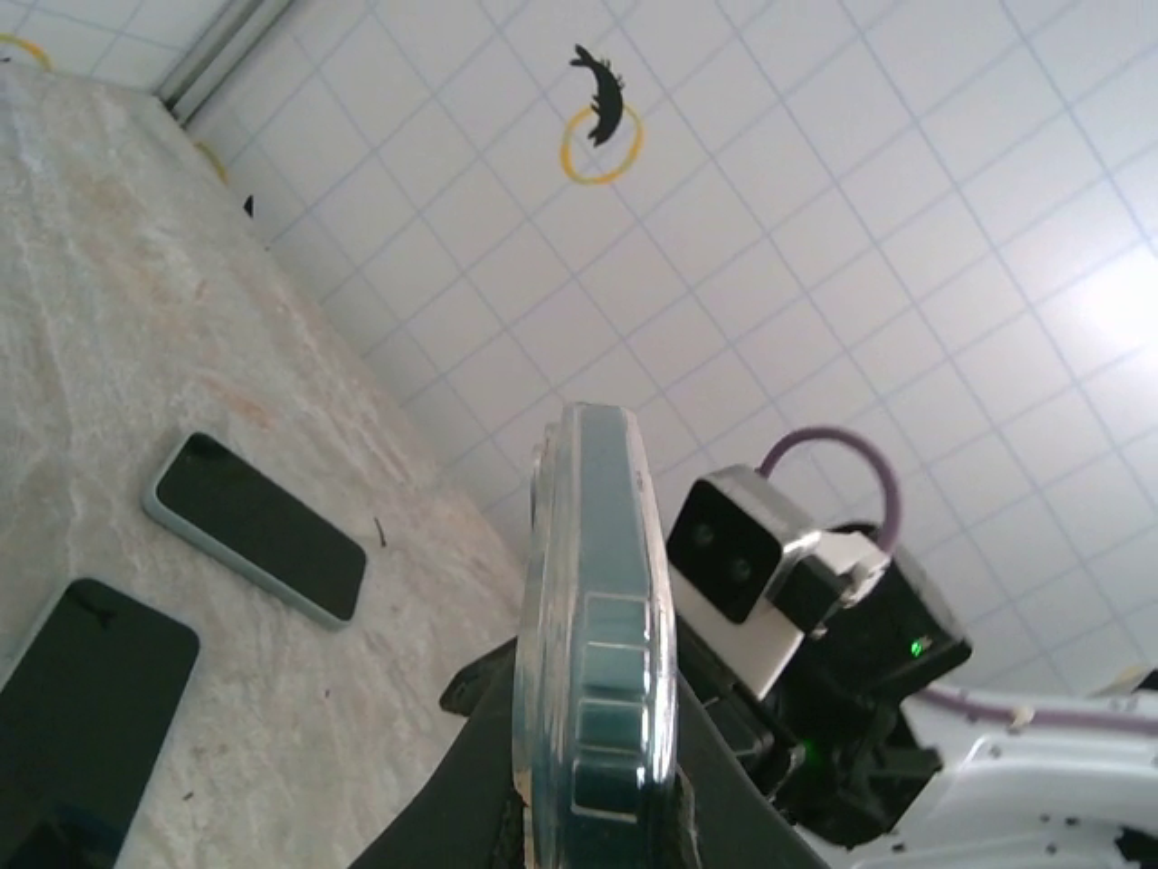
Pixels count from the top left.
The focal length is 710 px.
Check the length of the pale-edged handset at <257, 527>. (Unit: cm)
14.5 cm
I want to know how far the pale-edged handset at <257, 527> is from the camera. (Unit: cm)
44.0 cm
Camera-to-phone case range, in cm?
6.9 cm
The black handset at <82, 710> is how far from the camera, in cm?
30.2 cm
